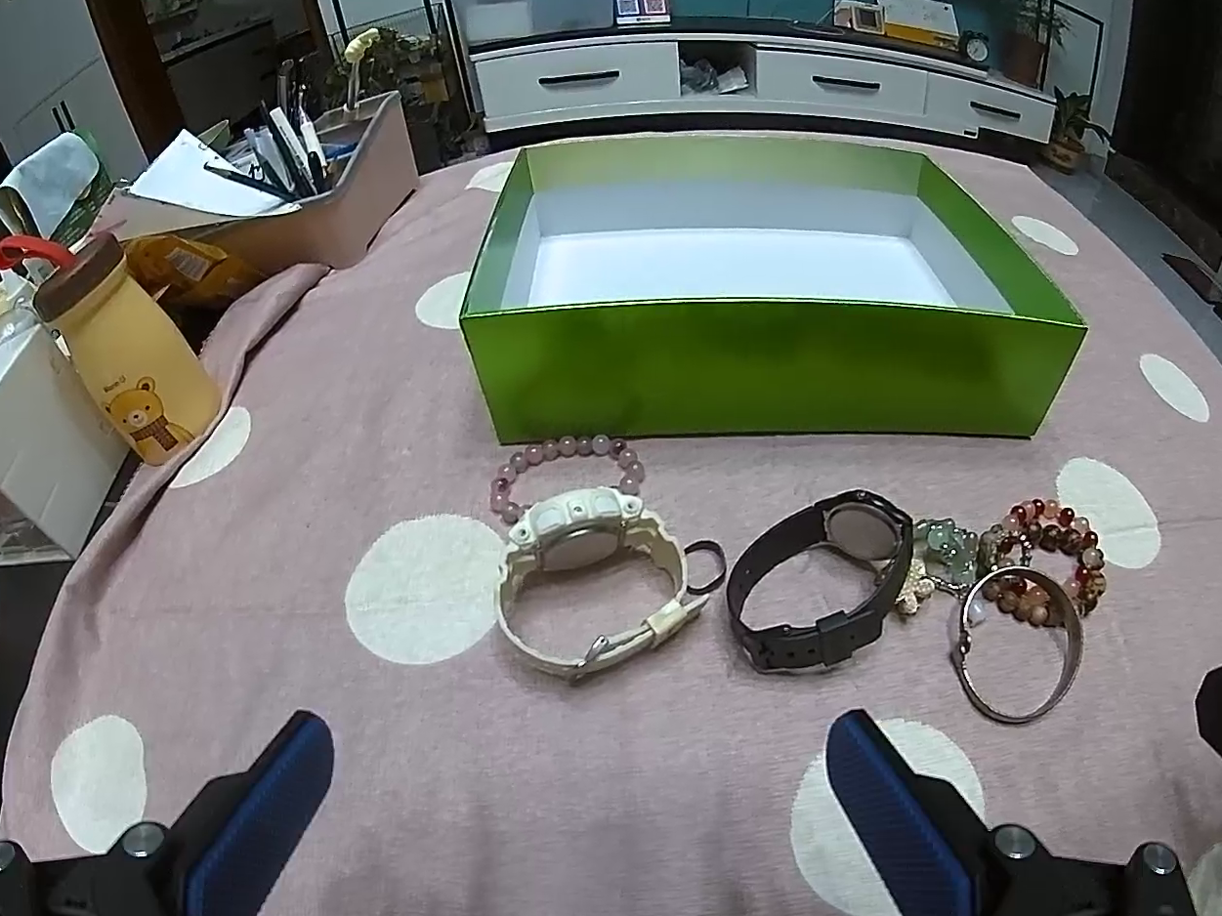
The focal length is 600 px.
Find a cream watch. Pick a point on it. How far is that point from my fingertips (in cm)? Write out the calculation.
Where the fingertips would meet: pixel (576, 699), depth ≈ 13.1 cm
Cream watch: pixel (574, 529), depth ≈ 20.2 cm
Ahead = object depth - fingertip depth = 20.2 - 13.1 = 7.1 cm
Right of the fingertips ≈ -0.1 cm
Down from the fingertips ≈ -3.9 cm
Total distance = √(ahead² + right² + down²) = √(7.1² + (-0.1)² + (-3.9)²) = 8.1 cm
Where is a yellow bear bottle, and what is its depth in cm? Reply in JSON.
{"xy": [135, 362], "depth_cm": 26.1}
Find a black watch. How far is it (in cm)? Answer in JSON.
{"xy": [862, 525], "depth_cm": 20.2}
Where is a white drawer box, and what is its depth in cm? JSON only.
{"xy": [840, 84], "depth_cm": 132.8}
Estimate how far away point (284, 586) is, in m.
0.25
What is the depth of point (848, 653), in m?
0.18
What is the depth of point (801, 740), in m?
0.18
